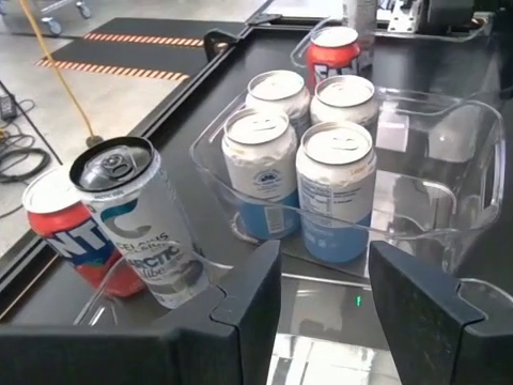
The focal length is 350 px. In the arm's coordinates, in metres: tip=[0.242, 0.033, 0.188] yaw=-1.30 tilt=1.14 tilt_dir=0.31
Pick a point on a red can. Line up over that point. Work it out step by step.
Red can: pixel (332, 54)
Spot straight below the gripper: below the picture
Offset right in the picture ~ 0.022 m
Offset up in the picture ~ 0.330 m
Picture right, in the arm's axes = (cos(yaw), sin(yaw)) = (cos(-1.30), sin(-1.30)) = (0.267, -0.964)
Picture up, in the arm's axes = (-sin(yaw), cos(yaw)) = (0.964, 0.267)
Move = offset right * picture right + offset up * picture up = 0.022 * (0.267, -0.964) + 0.330 * (0.964, 0.267) = (0.324, 0.067) m
Target = tip + move = (0.242, 0.033) + (0.324, 0.067) = (0.566, 0.100) m
Length of the move = sqrt(0.324**2 + 0.067**2) = 0.331 m
Already lined up (within 0.02 m)? 0.331 >= 0.02, so no
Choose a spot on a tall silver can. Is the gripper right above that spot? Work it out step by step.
Tall silver can: pixel (119, 175)
Spot straight below the gripper: below the picture
Offset right in the picture ~ -0.129 m
Offset up in the picture ~ 0.100 m
Picture right, in the arm's axes = (cos(yaw), sin(yaw)) = (cos(-1.30), sin(-1.30)) = (0.267, -0.964)
Picture up, in the arm's axes = (-sin(yaw), cos(yaw)) = (0.964, 0.267)
Move = offset right * picture right + offset up * picture up = -0.129 * (0.267, -0.964) + 0.100 * (0.964, 0.267) = (0.062, 0.151) m
Target = tip + move = (0.242, 0.033) + (0.062, 0.151) = (0.304, 0.184) m
Length of the move = sqrt(0.062**2 + 0.151**2) = 0.163 m
Lined up (within 0.02 m)? 0.163 >= 0.02, so no
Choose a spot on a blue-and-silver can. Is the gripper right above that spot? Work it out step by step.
Blue-and-silver can: pixel (335, 156)
Spot straight below the gripper: below the picture
Offset right in the picture ~ 0.010 m
Offset up in the picture ~ 0.142 m
Picture right, in the arm's axes = (cos(yaw), sin(yaw)) = (cos(-1.30), sin(-1.30)) = (0.267, -0.964)
Picture up, in the arm's axes = (-sin(yaw), cos(yaw)) = (0.964, 0.267)
Move = offset right * picture right + offset up * picture up = 0.010 * (0.267, -0.964) + 0.142 * (0.964, 0.267) = (0.140, 0.028) m
Target = tip + move = (0.242, 0.033) + (0.140, 0.028) = (0.382, 0.061) m
Length of the move = sqrt(0.140**2 + 0.028**2) = 0.143 m
Lined up (within 0.02 m)? 0.143 >= 0.02, so no
